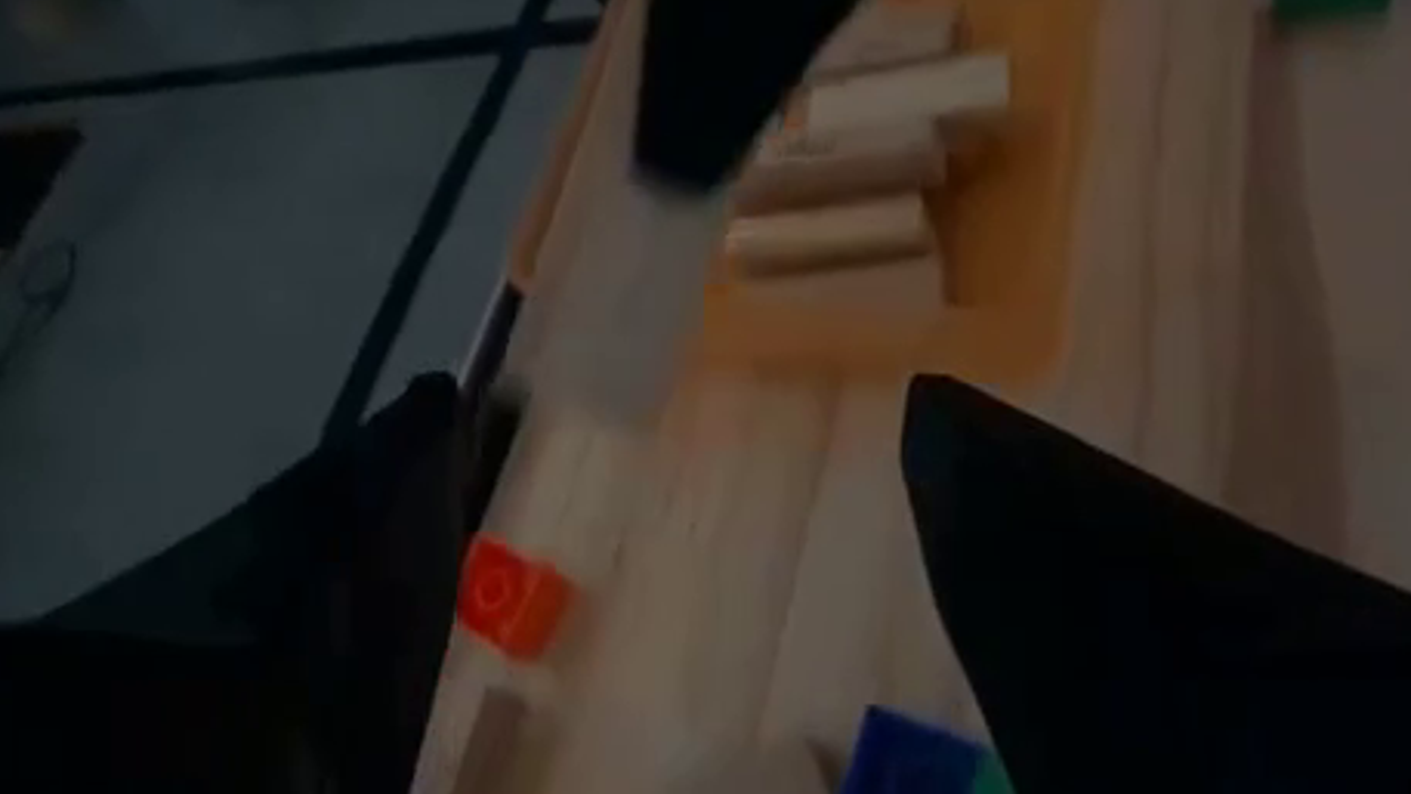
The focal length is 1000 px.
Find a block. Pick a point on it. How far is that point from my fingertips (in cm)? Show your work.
Where the fingertips would meet: pixel (704, 431), depth ≈ 11.0 cm
Block: pixel (514, 600), depth ≈ 34.1 cm
Ahead = object depth - fingertip depth = 34.1 - 11.0 = 23.1 cm
Right of the fingertips ≈ -4.4 cm
Down from the fingertips ≈ 9.8 cm
Distance = √(ahead² + right² + down²) = √(23.1² + (-4.4)² + 9.8²) = 25.5 cm
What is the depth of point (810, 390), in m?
0.35
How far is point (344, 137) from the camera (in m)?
2.14
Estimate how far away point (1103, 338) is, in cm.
31.3
